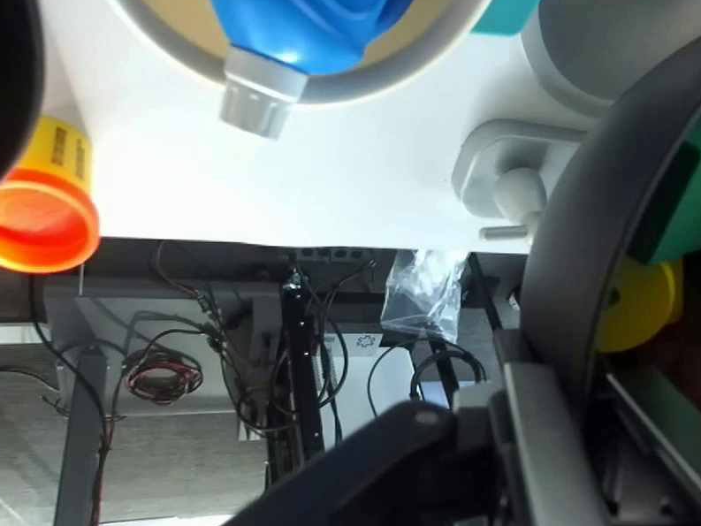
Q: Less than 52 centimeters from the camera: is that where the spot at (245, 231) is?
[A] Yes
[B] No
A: [A] Yes
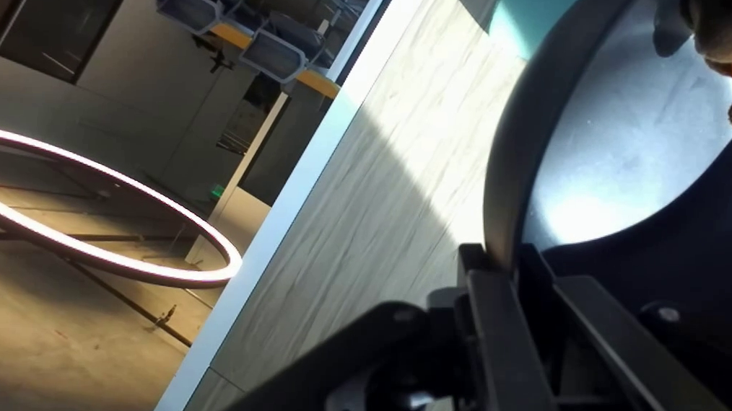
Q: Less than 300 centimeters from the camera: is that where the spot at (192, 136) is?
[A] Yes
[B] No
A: [B] No
